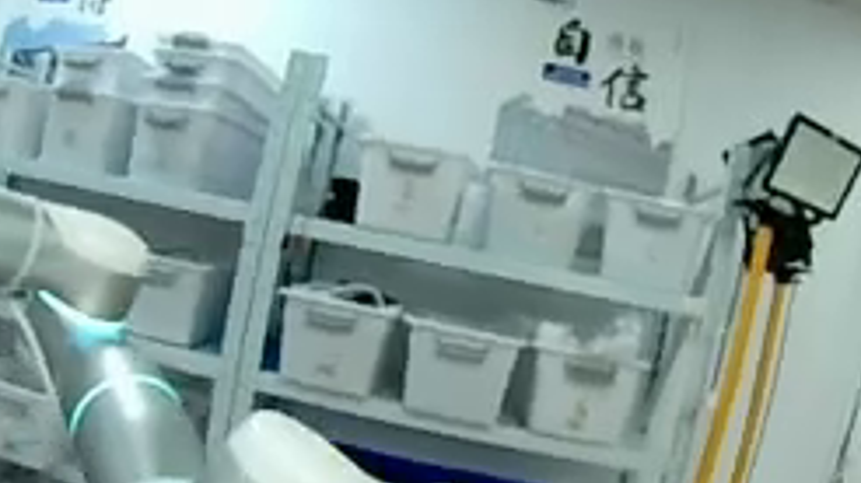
The span of the white box at (x=456, y=365) from edge to edge is 0.25 m.
